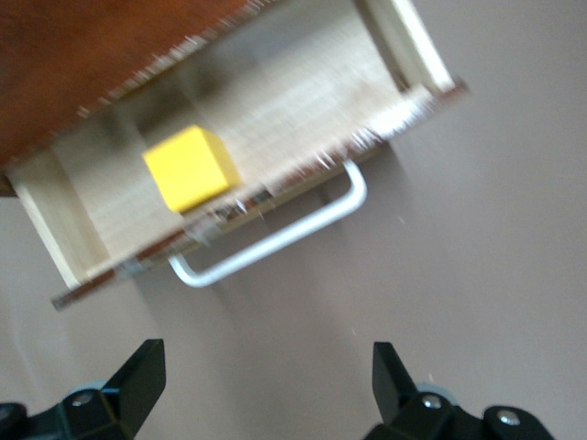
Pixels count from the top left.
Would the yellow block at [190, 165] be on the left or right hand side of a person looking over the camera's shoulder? Left.
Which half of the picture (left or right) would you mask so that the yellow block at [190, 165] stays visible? Right.
